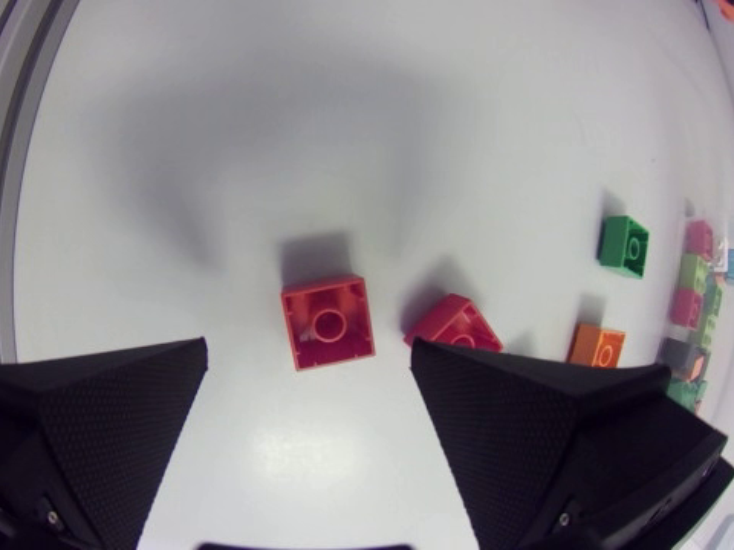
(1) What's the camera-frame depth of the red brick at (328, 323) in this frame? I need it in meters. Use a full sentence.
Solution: The distance between the lens and the red brick at (328, 323) is 0.140 m.
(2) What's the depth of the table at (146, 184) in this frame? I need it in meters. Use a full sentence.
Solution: The distance between the lens and the table at (146, 184) is 0.126 m.
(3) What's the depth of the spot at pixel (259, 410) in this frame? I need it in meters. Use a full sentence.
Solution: The distance between the lens and the spot at pixel (259, 410) is 0.149 m.
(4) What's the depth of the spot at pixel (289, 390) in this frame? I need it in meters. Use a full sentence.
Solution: The distance between the lens and the spot at pixel (289, 390) is 0.151 m.
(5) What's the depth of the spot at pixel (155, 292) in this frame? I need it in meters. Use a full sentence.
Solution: The distance between the lens and the spot at pixel (155, 292) is 0.132 m.
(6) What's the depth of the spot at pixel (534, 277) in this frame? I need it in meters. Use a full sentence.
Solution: The distance between the lens and the spot at pixel (534, 277) is 0.176 m.
